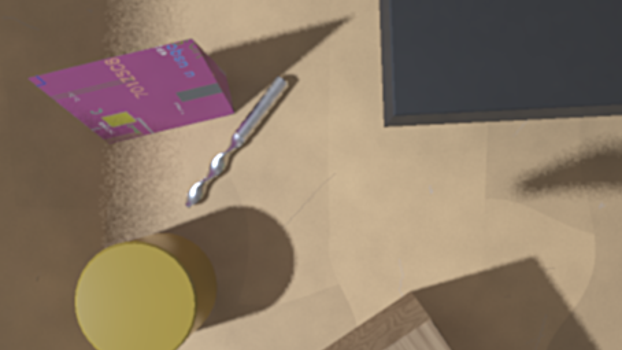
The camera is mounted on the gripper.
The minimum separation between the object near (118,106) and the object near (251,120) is 0.6 cm.
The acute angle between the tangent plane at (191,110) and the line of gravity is 17°.
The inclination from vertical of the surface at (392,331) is 0°.
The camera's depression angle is 88°.
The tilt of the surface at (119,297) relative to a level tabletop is 0°.
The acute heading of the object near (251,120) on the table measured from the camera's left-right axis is 52°.
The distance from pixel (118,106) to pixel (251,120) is 6.1 cm.
